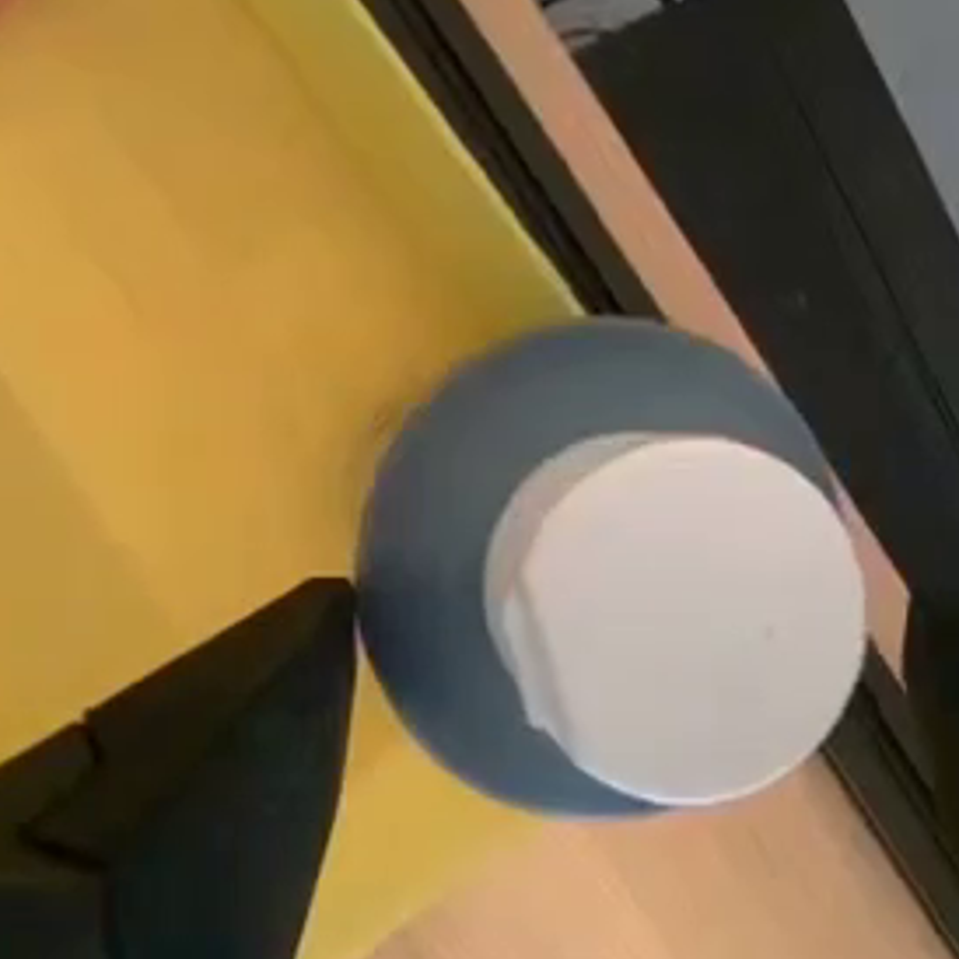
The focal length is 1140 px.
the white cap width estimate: 28 millimetres.
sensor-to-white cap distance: 84 millimetres.
